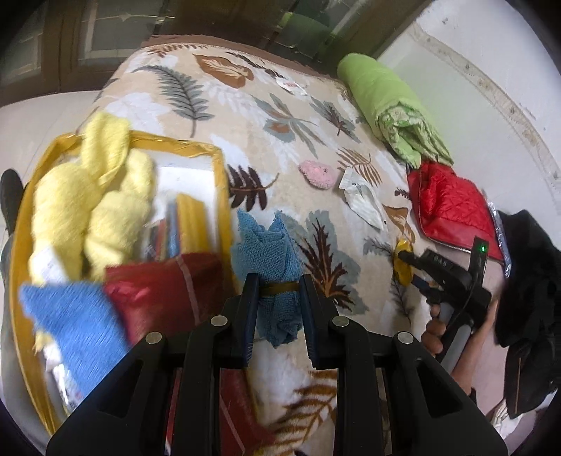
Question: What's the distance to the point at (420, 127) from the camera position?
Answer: 0.403 m

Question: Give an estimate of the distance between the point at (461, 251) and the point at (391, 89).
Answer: 0.436 m

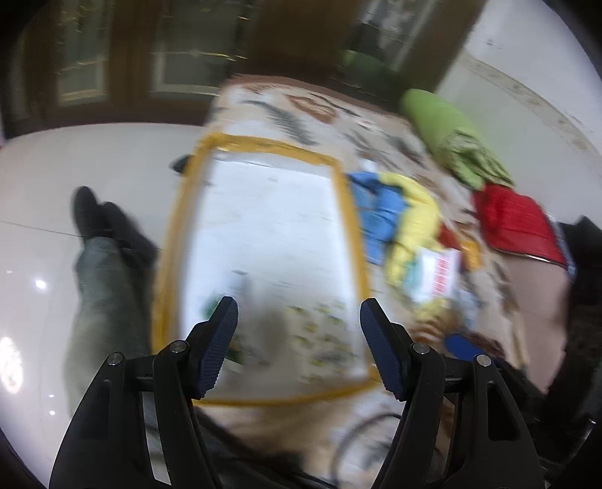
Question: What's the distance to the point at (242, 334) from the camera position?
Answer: 0.188 m

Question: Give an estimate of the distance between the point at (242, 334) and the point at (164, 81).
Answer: 1.265 m

